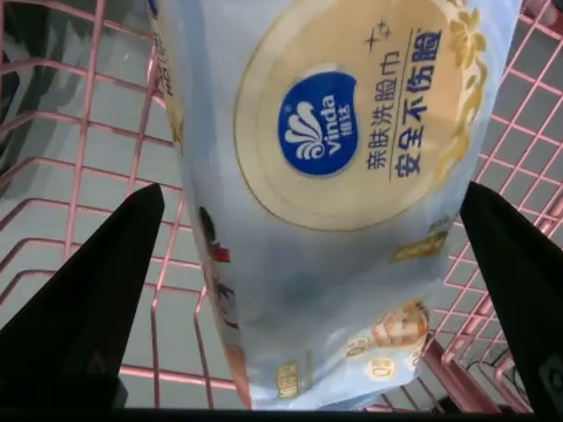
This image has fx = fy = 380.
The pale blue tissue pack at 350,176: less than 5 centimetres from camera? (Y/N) N.
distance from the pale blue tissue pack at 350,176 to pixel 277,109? Straight-line distance, the pale blue tissue pack at 350,176 to pixel 277,109: 24 millimetres.
